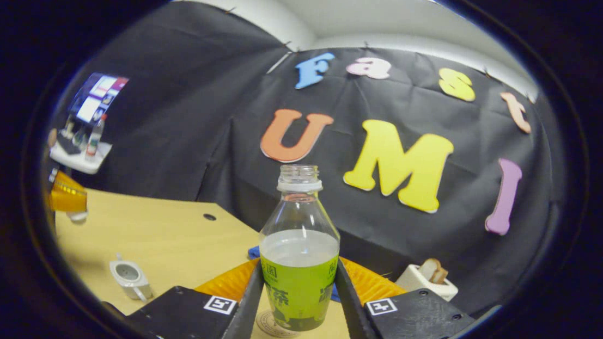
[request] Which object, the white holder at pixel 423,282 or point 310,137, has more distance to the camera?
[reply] Of the pair the white holder at pixel 423,282 and point 310,137, the one farther out is point 310,137.
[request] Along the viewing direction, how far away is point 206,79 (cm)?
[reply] Looking through the camera, point 206,79 is about 82.5 cm away.
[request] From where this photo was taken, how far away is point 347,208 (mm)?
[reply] Point 347,208 sits 512 mm from the camera.
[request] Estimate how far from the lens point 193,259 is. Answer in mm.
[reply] Along the camera's viewing axis, point 193,259 is 301 mm out.
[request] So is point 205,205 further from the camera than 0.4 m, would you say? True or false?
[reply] true
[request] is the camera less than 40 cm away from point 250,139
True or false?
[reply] false
